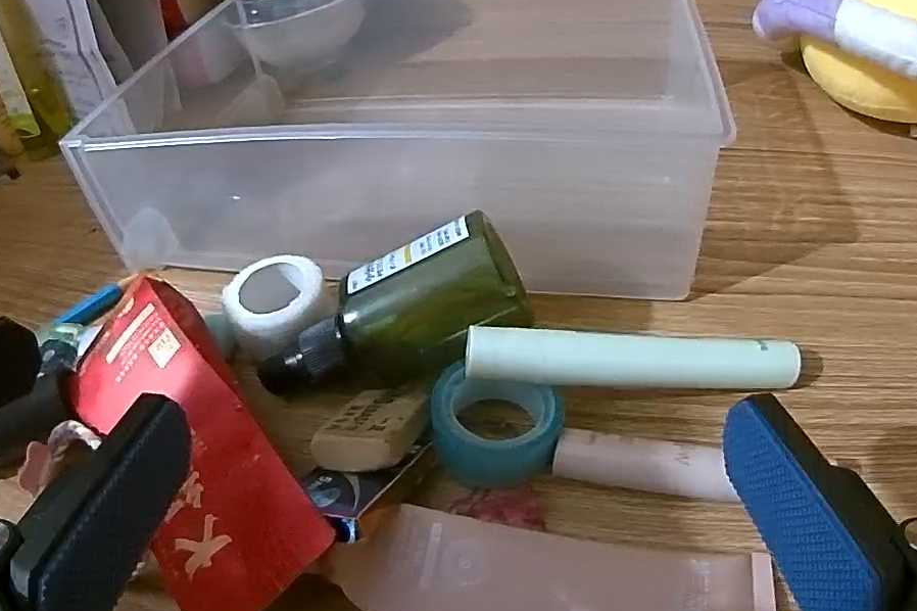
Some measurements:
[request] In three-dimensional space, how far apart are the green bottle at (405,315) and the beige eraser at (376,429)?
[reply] about 3.6 centimetres
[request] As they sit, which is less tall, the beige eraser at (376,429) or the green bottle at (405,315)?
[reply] the beige eraser
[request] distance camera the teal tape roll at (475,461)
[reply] about 16.8 centimetres
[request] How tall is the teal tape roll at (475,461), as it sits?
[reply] about 2.1 centimetres
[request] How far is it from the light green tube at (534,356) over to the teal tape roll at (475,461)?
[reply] about 3.5 centimetres
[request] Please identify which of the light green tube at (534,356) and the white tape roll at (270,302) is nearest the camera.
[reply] the light green tube
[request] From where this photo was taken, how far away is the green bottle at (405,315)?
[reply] about 18.8 centimetres
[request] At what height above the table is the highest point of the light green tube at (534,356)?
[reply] about 3.3 centimetres
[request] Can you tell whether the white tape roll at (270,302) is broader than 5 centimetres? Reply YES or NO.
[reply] NO
